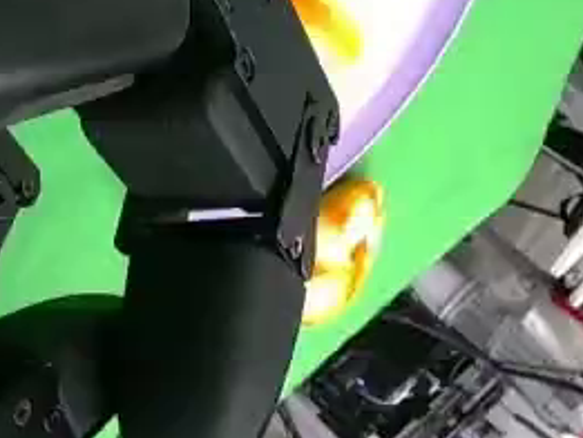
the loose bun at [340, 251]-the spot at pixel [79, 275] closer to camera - The spot at pixel [79, 275]
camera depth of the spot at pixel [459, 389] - 165.3 inches
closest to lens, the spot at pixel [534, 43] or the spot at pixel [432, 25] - The spot at pixel [432, 25]
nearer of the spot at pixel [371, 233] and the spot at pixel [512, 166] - The spot at pixel [371, 233]
